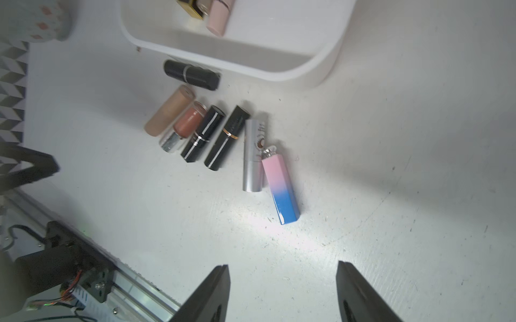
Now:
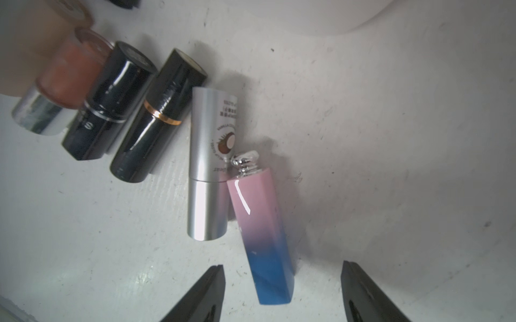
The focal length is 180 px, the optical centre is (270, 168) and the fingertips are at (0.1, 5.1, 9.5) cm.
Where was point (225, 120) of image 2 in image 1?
[260, 132]
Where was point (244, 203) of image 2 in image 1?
[270, 169]
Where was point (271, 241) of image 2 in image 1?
[284, 188]
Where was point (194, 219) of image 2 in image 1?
[247, 181]
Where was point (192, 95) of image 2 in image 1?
[245, 123]
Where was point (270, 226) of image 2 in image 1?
[283, 180]
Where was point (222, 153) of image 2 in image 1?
[259, 147]
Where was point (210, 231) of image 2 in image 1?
[254, 187]
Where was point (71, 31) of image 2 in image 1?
[189, 103]
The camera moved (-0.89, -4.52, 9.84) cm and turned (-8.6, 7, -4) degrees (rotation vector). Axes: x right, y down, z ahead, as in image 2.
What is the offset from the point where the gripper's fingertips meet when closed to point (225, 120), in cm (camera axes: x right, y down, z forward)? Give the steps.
In image 1: (260, 132)
Lens distortion: small, but non-square pixels can throw off triangulation
Estimated depth ≈ 9.2 cm
Right of the camera ≈ -2.3 cm
Down from the camera ≈ -2.3 cm
From the fingertips = (right, down, depth) − fingertips = (-2.3, -2.3, 9.2) − (0.1, 5.1, 9.5) = (-2.4, -7.4, -0.3) cm
Between the fingers? no
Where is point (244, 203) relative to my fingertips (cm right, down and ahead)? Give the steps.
In image 1: (270, 169)
Lens distortion: small
Without the rotation = (270, 169) rotated by (8.6, -7, 4) degrees = (249, 141)
Parallax in y = 141 − 203 = -62 px
Pixels from centre = 141 − 168 = -27 px
Depth = (focal length × move down − pixels from centre × move ahead) / parallax = (180 × (-4.52) − (-27) × 9.84) / (-62) = (-813.6 − (-265.68)) / (-62) = -547.92 / (-62) = 8.8 cm
Right of the camera = (x − centre x) × depth / focal length = (244 − 270) × 8.8 / 180 = -1.3 cm
Down from the camera = (y − centre y) × depth / focal length = (203 − 168) × 8.8 / 180 = 1.7 cm
From the fingertips = (right, down, depth) − fingertips = (-1.3, 1.7, 8.8) − (0.1, 5.1, 9.5) = (-1.4, -3.4, -0.7) cm
Between the fingers? no
